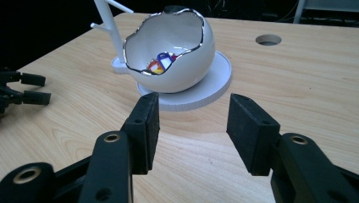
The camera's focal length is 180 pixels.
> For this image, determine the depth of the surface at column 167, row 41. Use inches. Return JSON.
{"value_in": 12.9}
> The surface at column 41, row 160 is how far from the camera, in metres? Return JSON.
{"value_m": 0.258}
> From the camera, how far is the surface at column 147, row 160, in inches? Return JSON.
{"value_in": 3.0}
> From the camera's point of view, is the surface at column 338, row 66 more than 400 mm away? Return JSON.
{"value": false}
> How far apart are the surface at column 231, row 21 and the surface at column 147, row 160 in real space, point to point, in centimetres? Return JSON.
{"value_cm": 48.2}
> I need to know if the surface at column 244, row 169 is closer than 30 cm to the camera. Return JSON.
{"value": true}
